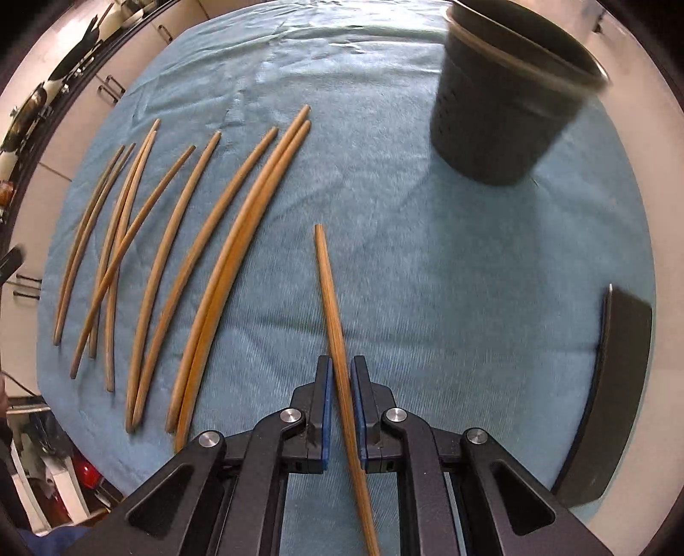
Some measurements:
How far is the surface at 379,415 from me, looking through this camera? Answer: roughly 85 mm
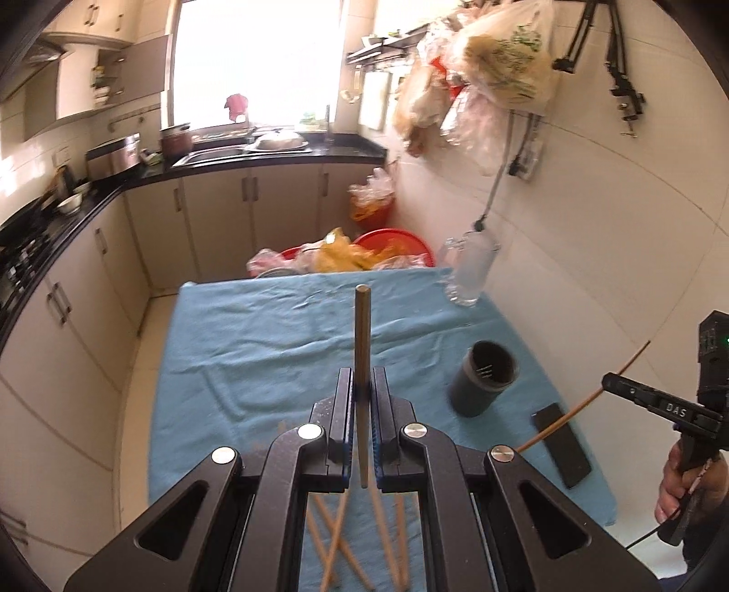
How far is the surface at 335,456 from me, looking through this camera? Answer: roughly 69 mm
